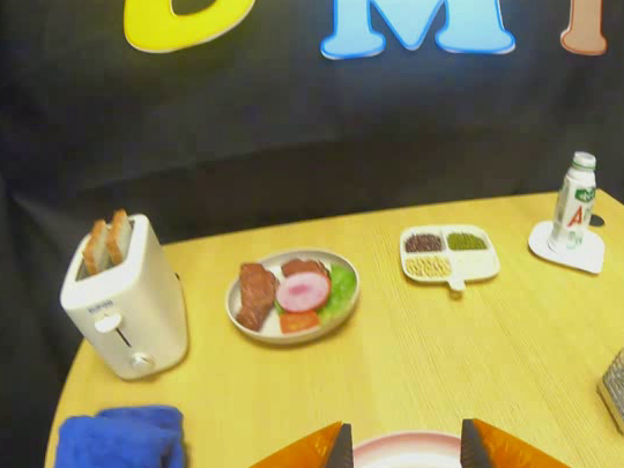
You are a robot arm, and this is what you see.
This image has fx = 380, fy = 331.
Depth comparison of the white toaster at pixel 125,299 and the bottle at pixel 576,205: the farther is the bottle.
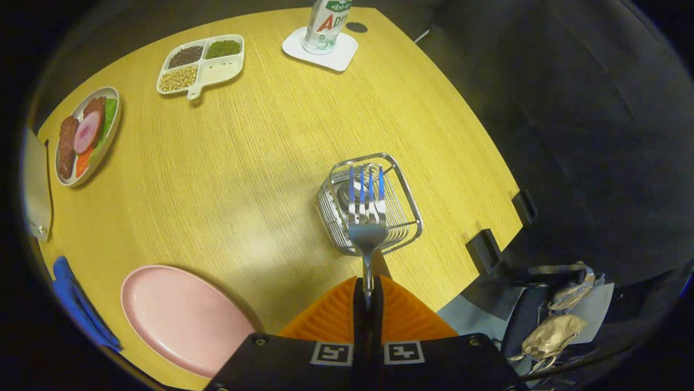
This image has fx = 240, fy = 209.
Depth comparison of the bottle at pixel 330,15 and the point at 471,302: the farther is the point at 471,302.
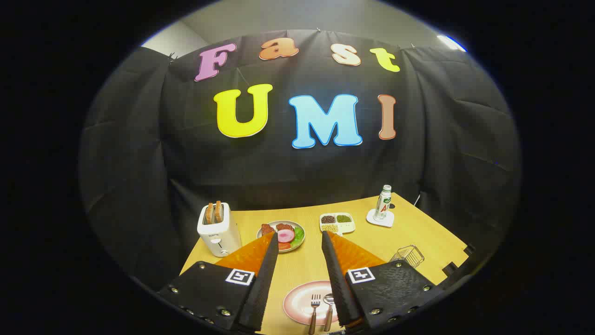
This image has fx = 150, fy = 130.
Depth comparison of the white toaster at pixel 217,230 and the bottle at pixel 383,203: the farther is the bottle.
